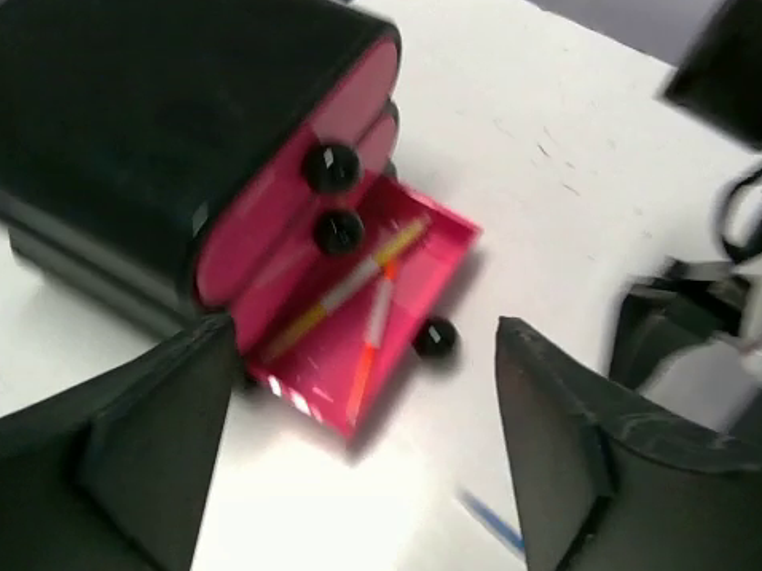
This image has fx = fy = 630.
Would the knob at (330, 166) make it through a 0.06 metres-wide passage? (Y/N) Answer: Y.
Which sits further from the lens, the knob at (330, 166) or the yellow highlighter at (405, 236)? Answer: yellow highlighter
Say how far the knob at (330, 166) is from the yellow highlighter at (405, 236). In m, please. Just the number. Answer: 0.146
